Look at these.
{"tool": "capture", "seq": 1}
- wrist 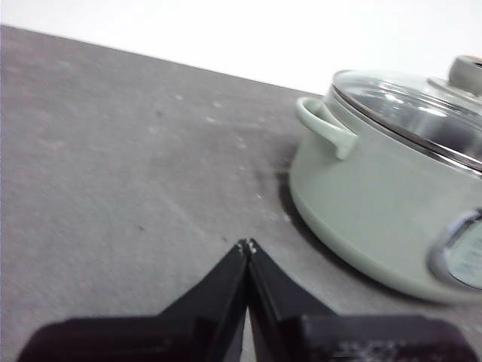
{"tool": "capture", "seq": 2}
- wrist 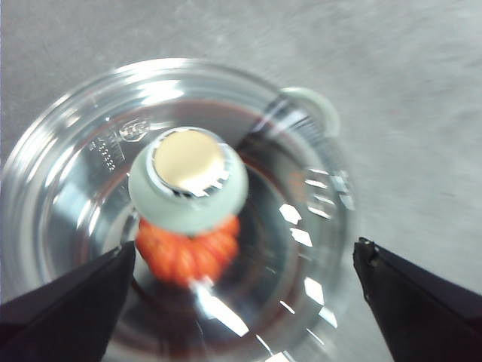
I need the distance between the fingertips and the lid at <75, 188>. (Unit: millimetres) 182
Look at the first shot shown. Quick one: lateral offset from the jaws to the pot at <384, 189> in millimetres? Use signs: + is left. -109
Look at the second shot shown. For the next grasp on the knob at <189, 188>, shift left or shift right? left
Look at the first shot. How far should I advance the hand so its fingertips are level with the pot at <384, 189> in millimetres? 136
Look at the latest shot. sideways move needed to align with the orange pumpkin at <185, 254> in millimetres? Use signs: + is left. 47
